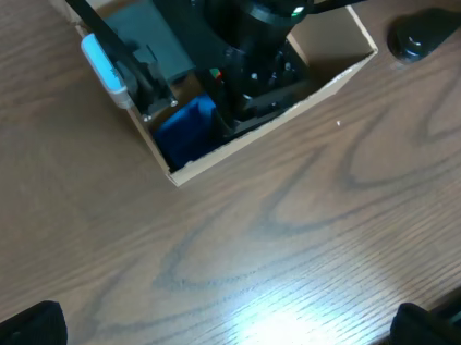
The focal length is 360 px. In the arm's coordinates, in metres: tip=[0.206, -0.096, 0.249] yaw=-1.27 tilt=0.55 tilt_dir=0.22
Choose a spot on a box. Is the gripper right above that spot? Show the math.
Box: pixel (335, 56)
Spot straight below the gripper: (209, 254)
Offset right in the picture ≈ 0.112 m
Offset up in the picture ≈ 0.186 m
Picture right, in the arm's axes = (cos(yaw), sin(yaw)) = (cos(-1.27), sin(-1.27)) = (0.296, -0.955)
Picture up, in the arm's axes = (-sin(yaw), cos(yaw)) = (0.955, 0.296)
Move = offset right * picture right + offset up * picture up = 0.112 * (0.296, -0.955) + 0.186 * (0.955, 0.296) = (0.211, -0.052) m
Goal = tip + move = (0.206, -0.096) + (0.211, -0.052) = (0.417, -0.148) m
Distance to move = sqrt(0.211^2 + (-0.052)^2) = 0.217 m
Lined up (within 0.02 m)? 0.217 >= 0.02, so no
